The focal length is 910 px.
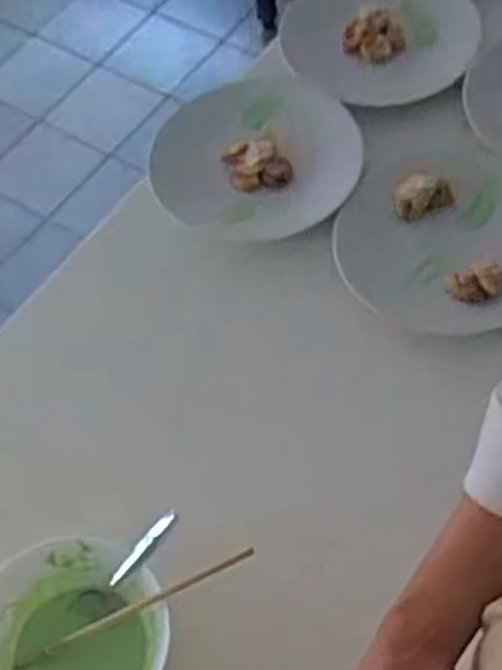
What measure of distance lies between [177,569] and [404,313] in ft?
1.04

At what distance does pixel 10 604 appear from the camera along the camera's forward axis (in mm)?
665

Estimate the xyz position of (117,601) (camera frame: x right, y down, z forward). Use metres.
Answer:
(-0.099, 0.197, 0.665)

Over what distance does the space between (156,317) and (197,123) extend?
0.22 metres

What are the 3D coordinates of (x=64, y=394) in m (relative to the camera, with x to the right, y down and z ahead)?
(-0.168, 0.054, 0.831)

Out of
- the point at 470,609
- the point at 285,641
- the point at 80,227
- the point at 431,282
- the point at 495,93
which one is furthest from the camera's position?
the point at 80,227

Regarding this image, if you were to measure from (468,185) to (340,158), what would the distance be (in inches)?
4.75

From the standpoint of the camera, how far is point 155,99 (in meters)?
2.07

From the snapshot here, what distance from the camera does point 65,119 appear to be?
80.22 inches

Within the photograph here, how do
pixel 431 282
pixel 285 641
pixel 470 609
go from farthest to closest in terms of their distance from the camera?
pixel 431 282, pixel 285 641, pixel 470 609

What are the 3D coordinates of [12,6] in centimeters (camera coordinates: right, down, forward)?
(-57.1, -78.2, 232.2)

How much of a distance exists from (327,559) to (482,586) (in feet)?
0.64

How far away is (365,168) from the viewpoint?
864 millimetres

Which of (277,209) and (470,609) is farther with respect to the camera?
(277,209)

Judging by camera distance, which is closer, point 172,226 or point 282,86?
point 172,226

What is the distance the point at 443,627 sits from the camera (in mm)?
503

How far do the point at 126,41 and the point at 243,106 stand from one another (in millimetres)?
1311

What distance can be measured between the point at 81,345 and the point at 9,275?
44.13 inches

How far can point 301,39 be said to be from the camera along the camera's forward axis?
3.199 feet

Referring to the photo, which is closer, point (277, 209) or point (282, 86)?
point (277, 209)

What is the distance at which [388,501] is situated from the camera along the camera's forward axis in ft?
2.29

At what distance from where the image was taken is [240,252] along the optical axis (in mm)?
842

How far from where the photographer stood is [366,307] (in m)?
0.82
